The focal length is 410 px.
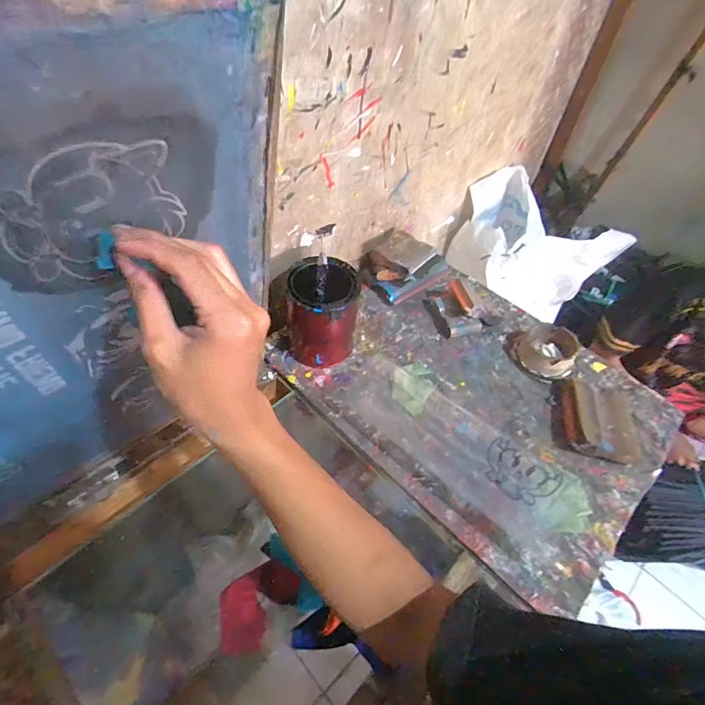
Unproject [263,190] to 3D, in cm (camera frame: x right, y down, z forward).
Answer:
(-7.0, -12.7, 31.9)

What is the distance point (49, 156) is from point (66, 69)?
0.139ft

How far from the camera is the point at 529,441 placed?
1.947 feet

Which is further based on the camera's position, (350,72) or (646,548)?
(646,548)

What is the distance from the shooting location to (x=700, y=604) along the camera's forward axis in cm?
101.1

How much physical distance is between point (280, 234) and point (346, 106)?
0.186m

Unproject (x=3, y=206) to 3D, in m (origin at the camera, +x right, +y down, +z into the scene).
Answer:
(-0.174, -0.073, 0.203)

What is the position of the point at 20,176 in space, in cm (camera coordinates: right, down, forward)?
(-16.1, -8.6, 19.9)

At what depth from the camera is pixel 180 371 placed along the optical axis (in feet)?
0.846

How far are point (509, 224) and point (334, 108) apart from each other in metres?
0.770

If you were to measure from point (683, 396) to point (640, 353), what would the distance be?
35.1 centimetres

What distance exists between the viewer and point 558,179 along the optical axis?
1708 millimetres

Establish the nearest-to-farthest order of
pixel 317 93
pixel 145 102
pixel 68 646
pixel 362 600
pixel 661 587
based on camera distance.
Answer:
1. pixel 145 102
2. pixel 362 600
3. pixel 317 93
4. pixel 68 646
5. pixel 661 587

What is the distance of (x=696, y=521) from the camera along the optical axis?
3.391 ft

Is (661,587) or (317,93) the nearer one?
(317,93)

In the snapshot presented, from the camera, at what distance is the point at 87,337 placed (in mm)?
309

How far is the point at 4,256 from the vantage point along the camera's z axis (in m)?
0.223

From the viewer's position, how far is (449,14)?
21.83 inches

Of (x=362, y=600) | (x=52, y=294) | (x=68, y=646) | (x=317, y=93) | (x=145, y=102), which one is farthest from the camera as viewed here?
(x=68, y=646)

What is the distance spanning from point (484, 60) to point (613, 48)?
4.214 ft

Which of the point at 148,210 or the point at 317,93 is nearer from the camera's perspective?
the point at 148,210

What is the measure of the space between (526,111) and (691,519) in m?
1.070

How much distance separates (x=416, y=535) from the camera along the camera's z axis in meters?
0.509
